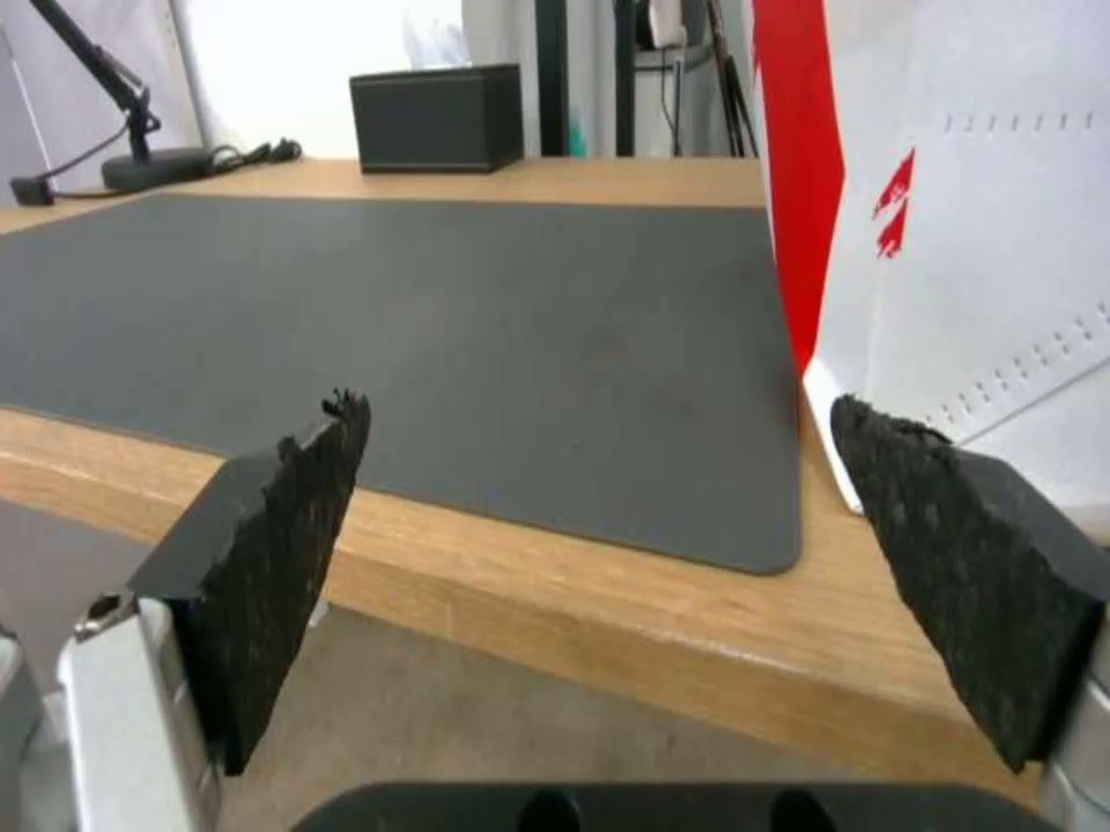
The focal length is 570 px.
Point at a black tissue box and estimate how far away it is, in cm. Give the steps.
Position in the image: (437, 102)
Endpoints: (355, 126), (520, 116)
Size in the image = sqrt((520 - 355)^2 + (126 - 116)^2) = 165 px
Actual size ≈ 22.9 cm
Depth = focal length * actual size / size in the image = 570 * 22.9 / 165 = 79.1 cm
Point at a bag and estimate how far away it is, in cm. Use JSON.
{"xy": [994, 232], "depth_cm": 16.0}
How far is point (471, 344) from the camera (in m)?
0.317
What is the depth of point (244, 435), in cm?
25.5
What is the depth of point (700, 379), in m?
0.273
